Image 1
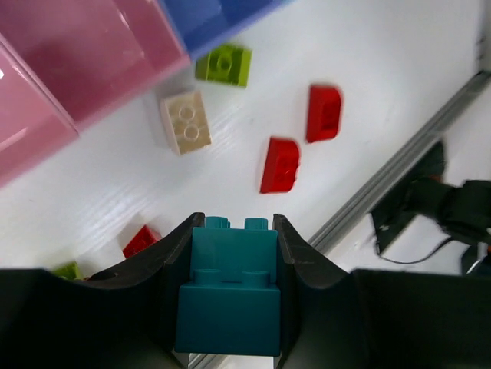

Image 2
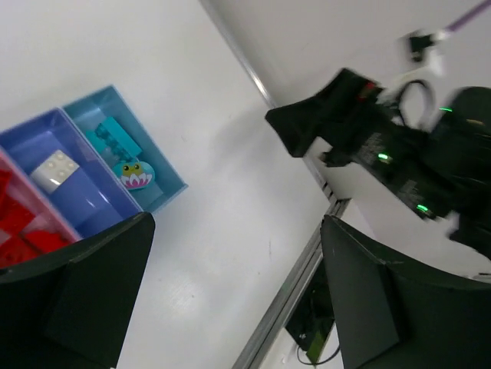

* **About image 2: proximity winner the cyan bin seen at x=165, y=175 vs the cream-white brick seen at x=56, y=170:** cream-white brick
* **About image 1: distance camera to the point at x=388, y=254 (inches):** 21
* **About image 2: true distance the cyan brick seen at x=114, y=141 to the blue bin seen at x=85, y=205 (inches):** 4
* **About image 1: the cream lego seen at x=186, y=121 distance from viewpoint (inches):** 9
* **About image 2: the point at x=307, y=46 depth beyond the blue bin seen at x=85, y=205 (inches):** 8
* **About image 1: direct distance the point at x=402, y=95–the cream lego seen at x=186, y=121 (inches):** 13
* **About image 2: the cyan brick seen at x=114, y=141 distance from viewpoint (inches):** 16
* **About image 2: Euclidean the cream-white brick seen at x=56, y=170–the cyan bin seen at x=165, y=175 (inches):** 5
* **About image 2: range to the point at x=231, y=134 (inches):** 23
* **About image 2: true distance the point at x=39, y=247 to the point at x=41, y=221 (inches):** 2
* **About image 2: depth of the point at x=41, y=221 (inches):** 14
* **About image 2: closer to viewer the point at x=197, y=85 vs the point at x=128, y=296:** point at x=128, y=296
